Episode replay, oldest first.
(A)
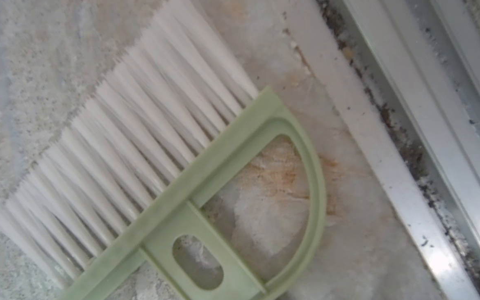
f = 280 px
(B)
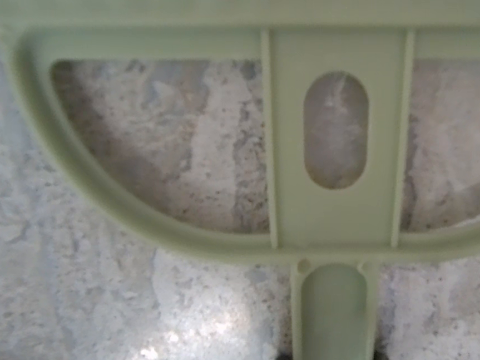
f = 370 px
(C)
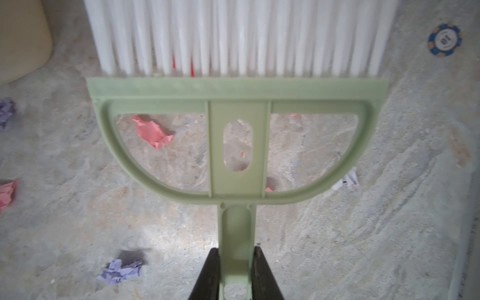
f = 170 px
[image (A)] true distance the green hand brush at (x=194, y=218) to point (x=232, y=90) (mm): 43
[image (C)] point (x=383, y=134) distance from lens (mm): 254
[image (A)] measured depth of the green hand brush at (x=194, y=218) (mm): 97
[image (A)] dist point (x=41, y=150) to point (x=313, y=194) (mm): 100
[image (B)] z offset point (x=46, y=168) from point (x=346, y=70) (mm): 23
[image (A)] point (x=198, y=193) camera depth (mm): 96
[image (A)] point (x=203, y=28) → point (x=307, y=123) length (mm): 44
